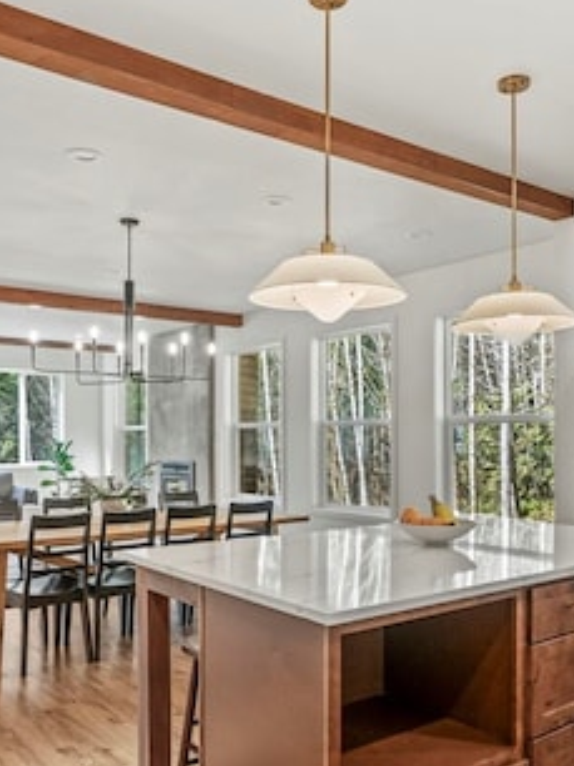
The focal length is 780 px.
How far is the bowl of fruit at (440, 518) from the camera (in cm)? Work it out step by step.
Endpoints: (404, 507), (455, 542)
Actual span ≈ 21.9 cm
Span in pixels = √((455 - 404)² + (542 - 507)²) = 62 px
Depth = focal length · actual span / span in pixels = 780 · 21.9 / 62 = 275.5 cm
